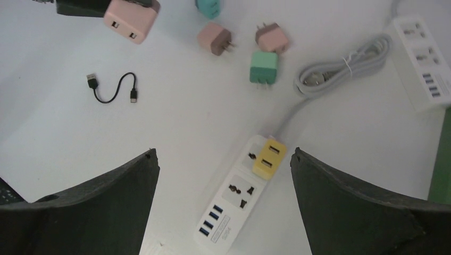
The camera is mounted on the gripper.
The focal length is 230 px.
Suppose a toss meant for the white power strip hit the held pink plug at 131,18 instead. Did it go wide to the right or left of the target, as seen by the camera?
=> left
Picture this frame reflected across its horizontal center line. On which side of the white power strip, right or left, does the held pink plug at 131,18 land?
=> left
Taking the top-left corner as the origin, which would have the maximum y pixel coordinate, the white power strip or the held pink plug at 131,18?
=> the white power strip
